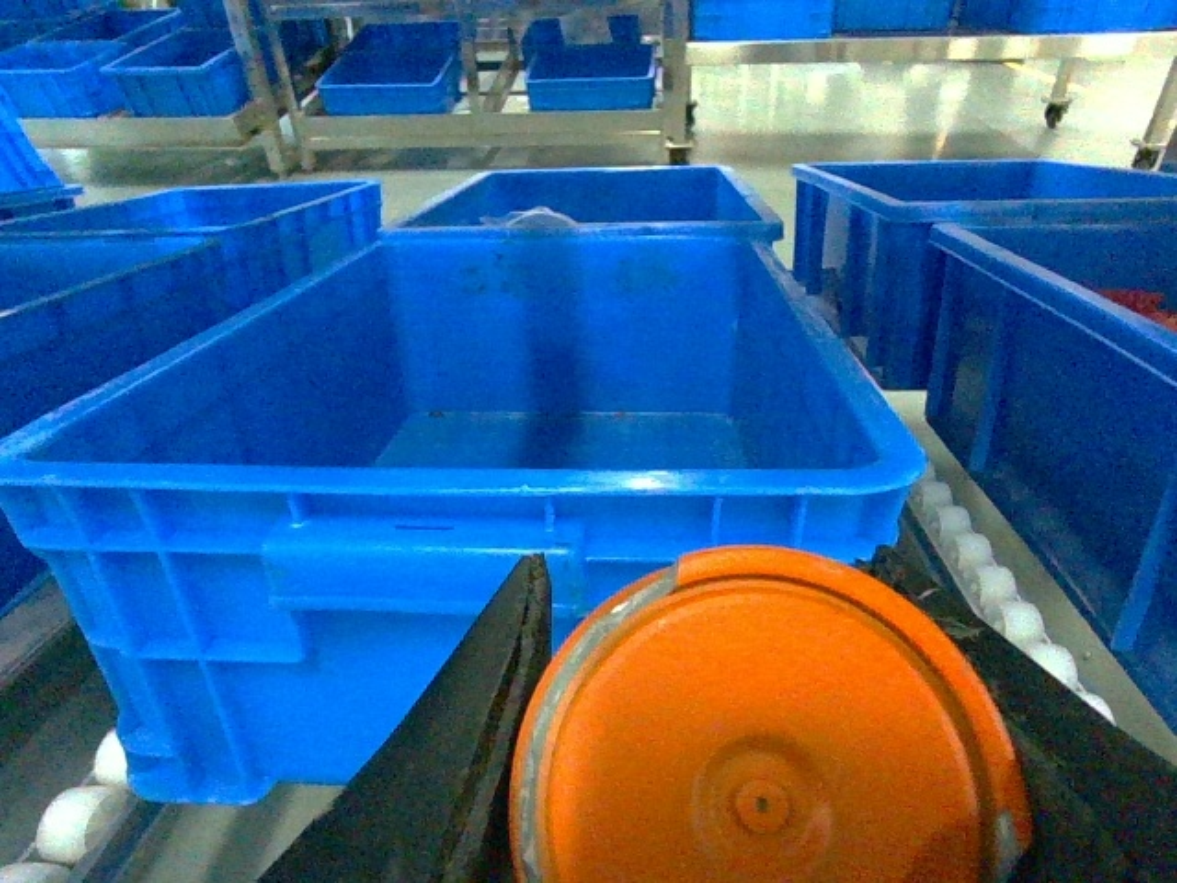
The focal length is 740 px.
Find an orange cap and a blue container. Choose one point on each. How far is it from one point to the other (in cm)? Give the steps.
Orange cap: pixel (758, 718), depth ≈ 6.4 cm
Blue container: pixel (280, 516), depth ≈ 24.0 cm
Offset across the image ≈ 11.8 cm
Depth offset = 24.0 - 6.4 = 17.6 cm
Straight-line distance = √(offset across the image² + depth offset²) = √(11.8² + 17.6²) = 21.2 cm
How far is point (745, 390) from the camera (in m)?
0.571
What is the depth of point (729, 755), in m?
0.063
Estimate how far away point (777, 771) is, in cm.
6.3
